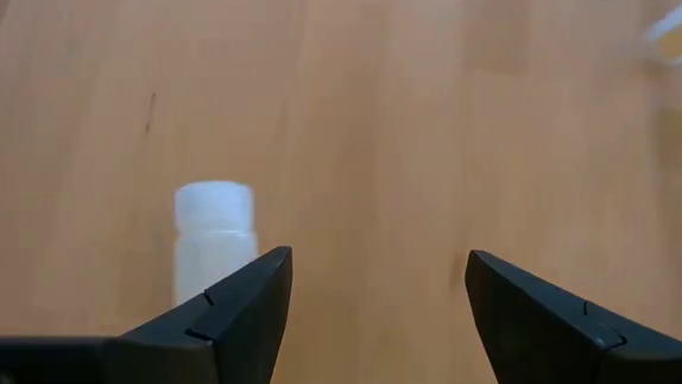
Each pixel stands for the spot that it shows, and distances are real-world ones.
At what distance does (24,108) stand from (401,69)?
0.19 meters

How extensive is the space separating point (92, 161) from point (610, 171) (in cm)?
29.0

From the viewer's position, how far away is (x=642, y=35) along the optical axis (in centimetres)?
26.9

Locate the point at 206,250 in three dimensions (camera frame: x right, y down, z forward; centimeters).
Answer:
(-5.5, 2.4, 15.7)

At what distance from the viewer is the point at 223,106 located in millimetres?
199

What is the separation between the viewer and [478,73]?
234 millimetres

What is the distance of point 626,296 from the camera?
217 mm

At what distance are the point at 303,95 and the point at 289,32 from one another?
0.04 m

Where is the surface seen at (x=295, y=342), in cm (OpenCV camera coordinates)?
(-2.1, 7.0, 17.8)

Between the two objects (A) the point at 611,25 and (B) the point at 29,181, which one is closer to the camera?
(B) the point at 29,181

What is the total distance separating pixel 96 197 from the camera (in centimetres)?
17.7

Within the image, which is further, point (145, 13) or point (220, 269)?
point (145, 13)

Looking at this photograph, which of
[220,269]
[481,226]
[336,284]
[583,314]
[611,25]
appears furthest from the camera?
[611,25]

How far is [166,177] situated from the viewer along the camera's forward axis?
18.5 centimetres

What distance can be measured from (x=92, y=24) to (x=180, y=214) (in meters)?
0.12

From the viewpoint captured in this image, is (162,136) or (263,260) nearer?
(263,260)

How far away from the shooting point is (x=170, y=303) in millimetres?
172

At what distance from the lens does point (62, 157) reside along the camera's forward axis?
17.8cm

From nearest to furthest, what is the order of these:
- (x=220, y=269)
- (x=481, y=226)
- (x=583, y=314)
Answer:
(x=583, y=314) < (x=220, y=269) < (x=481, y=226)

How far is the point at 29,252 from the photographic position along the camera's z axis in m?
0.17

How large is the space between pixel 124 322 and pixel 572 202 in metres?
0.24

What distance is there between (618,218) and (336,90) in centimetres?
18.6

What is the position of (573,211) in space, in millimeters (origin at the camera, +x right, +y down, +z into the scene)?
(137, 11, 224)
